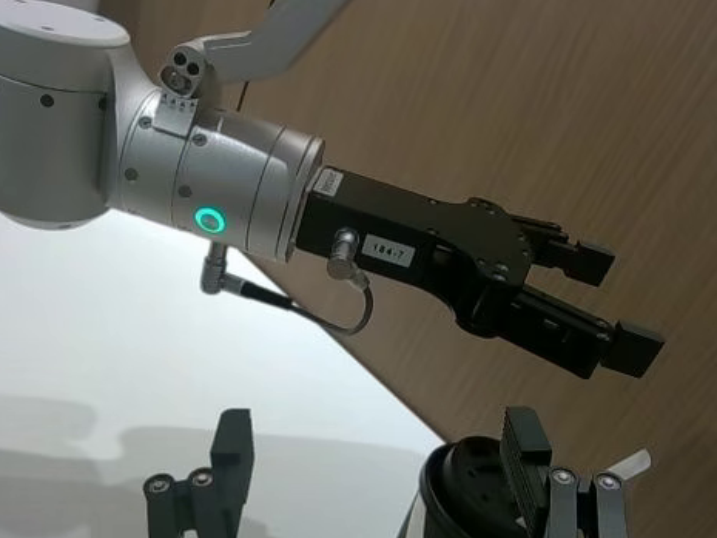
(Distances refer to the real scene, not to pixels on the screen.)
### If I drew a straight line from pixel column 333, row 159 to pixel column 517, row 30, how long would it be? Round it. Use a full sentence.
Going straight from pixel column 333, row 159 to pixel column 517, row 30 covers 21 centimetres.

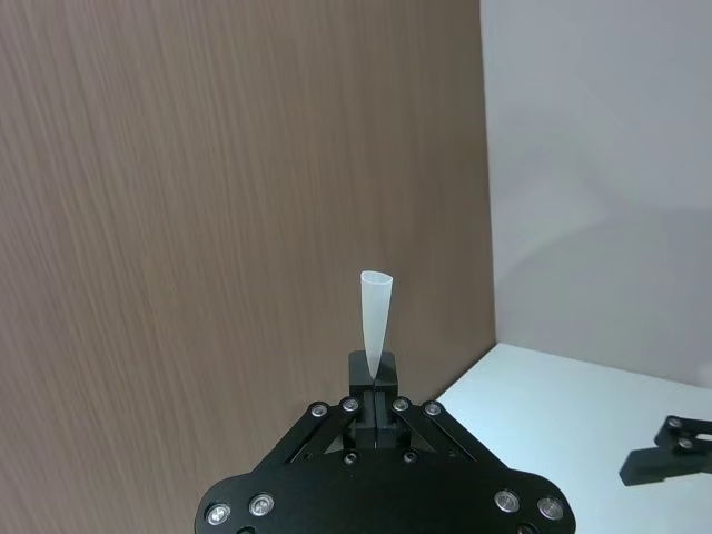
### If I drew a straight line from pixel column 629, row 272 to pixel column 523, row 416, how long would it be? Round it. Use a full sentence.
Going straight from pixel column 629, row 272 to pixel column 523, row 416 covers 26 centimetres.

